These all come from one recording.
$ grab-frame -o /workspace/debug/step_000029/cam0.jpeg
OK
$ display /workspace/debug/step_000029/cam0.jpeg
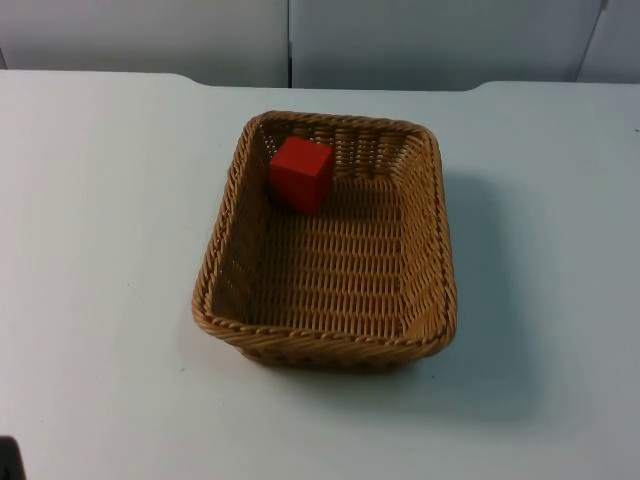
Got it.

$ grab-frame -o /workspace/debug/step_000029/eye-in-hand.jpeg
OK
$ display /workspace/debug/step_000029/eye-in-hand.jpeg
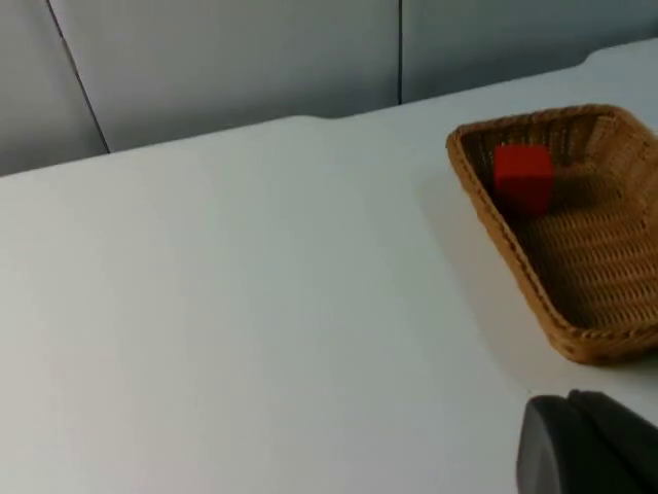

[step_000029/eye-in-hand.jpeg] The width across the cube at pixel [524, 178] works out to 53 mm.
